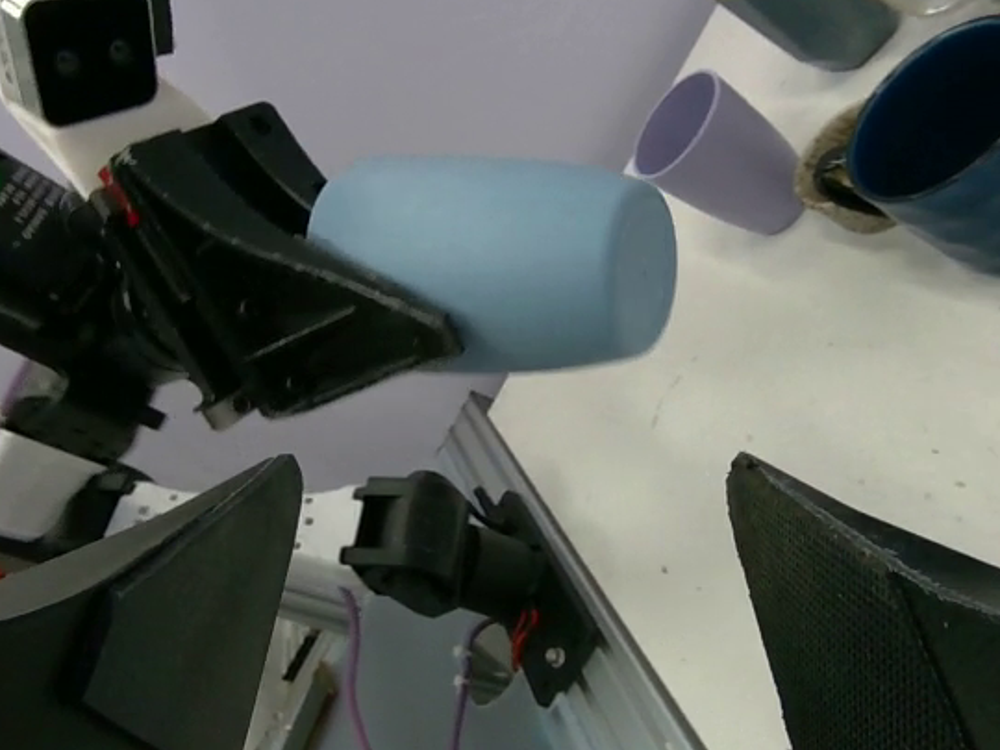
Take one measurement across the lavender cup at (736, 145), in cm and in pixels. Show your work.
True size ≈ 6.9 cm
Edges: (701, 207), (757, 109)
Size in pixels = √((757 - 701)² + (207 - 109)²) = 113 px
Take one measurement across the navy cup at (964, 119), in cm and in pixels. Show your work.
True size ≈ 11.1 cm
Edges: (955, 29), (980, 272)
Size in pixels = √((980 - 955)² + (272 - 29)²) = 244 px
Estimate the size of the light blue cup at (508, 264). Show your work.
True size ≈ 9.4 cm
Edges: (362, 264), (675, 264)
Size in pixels = 675 - 362 = 313 px
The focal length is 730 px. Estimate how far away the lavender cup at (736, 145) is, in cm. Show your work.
Distance from the camera = focal length × true size / size in pixels = 730 × 6.9 / 113 = 44.6 cm
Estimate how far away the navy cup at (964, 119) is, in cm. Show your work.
Distance from the camera = focal length × true size / size in pixels = 730 × 11.1 / 244 = 33.2 cm
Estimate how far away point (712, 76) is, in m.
0.454
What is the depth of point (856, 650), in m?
0.093
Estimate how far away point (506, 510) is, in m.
0.641
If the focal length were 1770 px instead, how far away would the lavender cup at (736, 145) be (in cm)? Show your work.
Distance from the camera = focal length × true size / size in pixels = 1770 × 6.9 / 113 = 108.1 cm
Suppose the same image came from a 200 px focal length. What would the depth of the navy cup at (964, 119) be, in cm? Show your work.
Distance from the camera = focal length × true size / size in pixels = 200 × 11.1 / 244 = 9.1 cm
